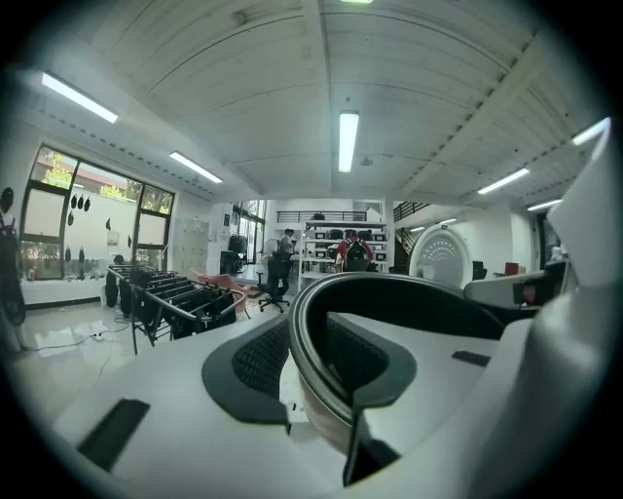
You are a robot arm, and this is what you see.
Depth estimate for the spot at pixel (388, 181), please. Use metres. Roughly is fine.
3.07
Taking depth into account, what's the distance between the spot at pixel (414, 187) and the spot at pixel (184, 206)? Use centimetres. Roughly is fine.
571
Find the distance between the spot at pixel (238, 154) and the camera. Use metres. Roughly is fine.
2.27
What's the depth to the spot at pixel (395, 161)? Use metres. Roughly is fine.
2.28
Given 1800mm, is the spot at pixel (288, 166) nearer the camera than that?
No.
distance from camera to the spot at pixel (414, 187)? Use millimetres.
2881
